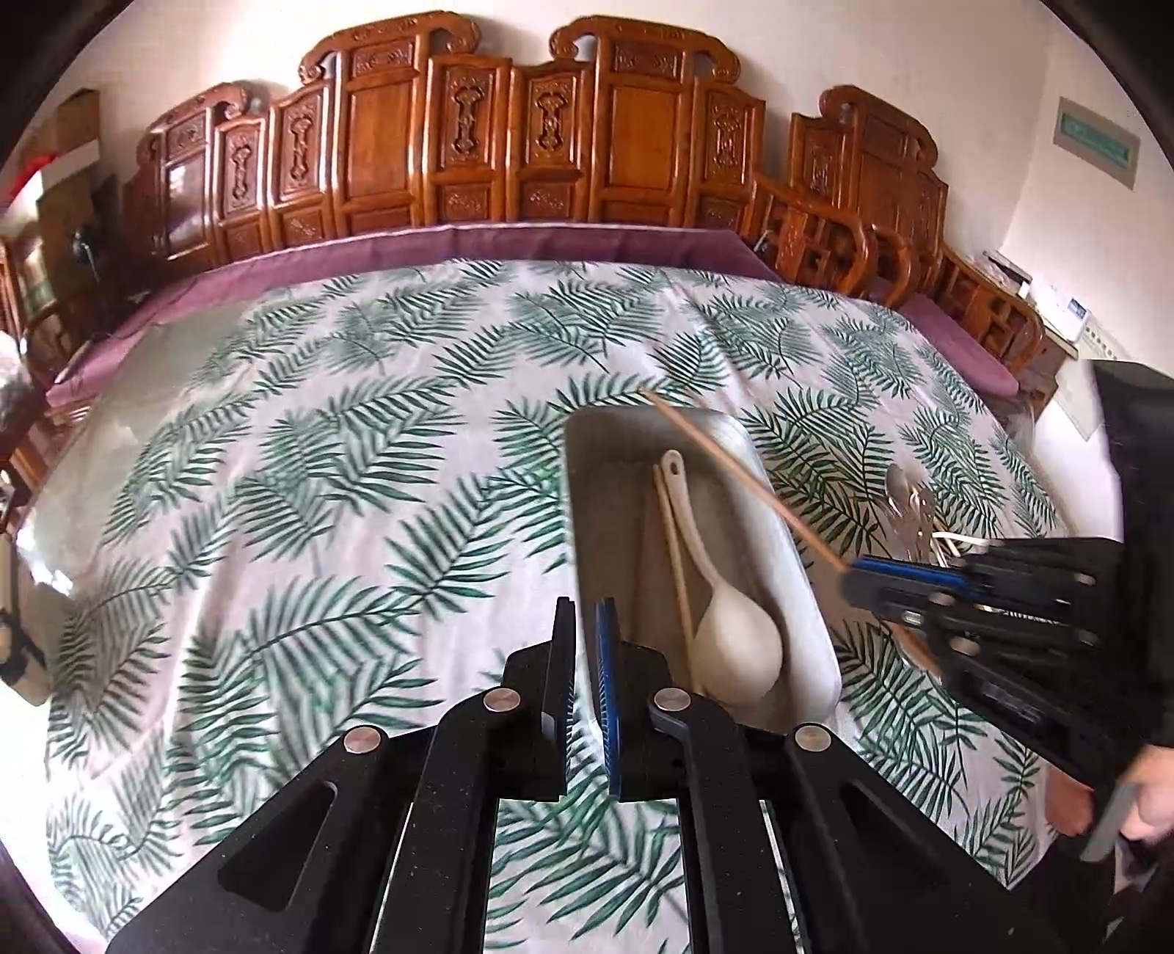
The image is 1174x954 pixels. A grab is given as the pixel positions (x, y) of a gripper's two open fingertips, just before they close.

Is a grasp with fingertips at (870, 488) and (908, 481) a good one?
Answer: Yes

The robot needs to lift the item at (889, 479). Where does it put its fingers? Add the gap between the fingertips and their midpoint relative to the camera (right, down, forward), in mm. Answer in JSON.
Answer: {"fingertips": [[869, 488], [911, 482]], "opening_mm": 63, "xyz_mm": [274, -13, 339]}

